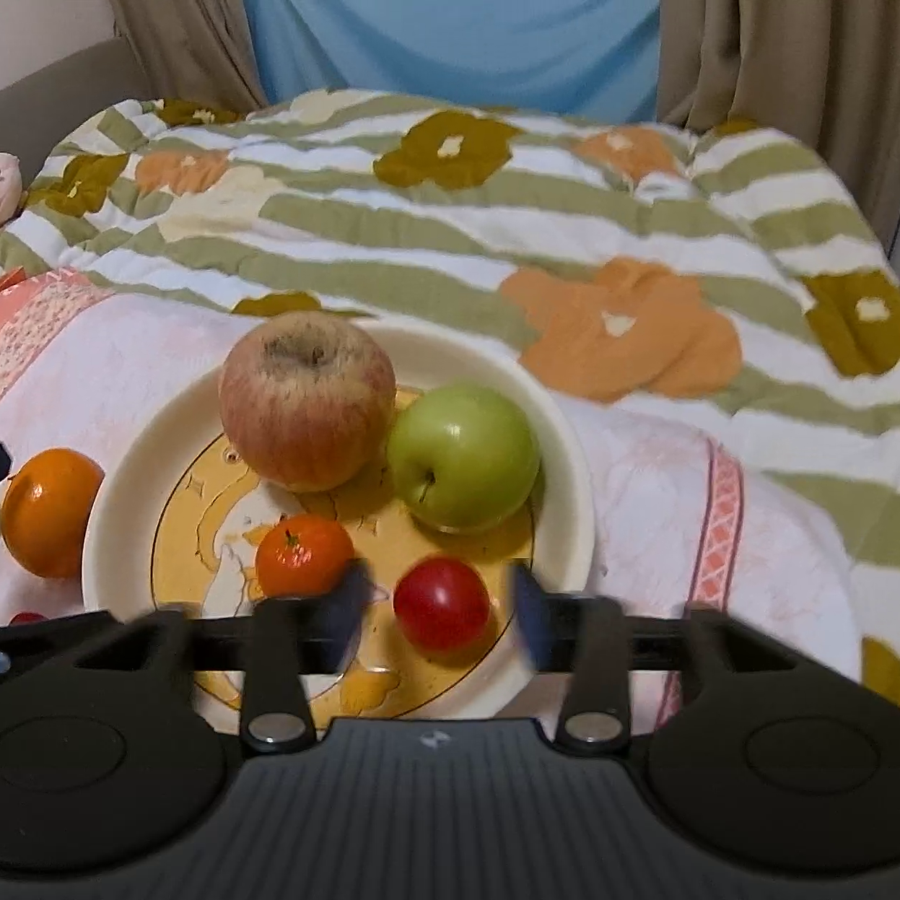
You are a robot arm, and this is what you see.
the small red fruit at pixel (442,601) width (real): 2.9 cm
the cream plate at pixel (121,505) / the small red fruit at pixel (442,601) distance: 14.6 cm
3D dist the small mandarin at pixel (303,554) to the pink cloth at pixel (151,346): 22.4 cm
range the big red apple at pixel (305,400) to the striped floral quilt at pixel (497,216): 59.3 cm
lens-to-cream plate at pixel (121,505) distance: 20.4 cm
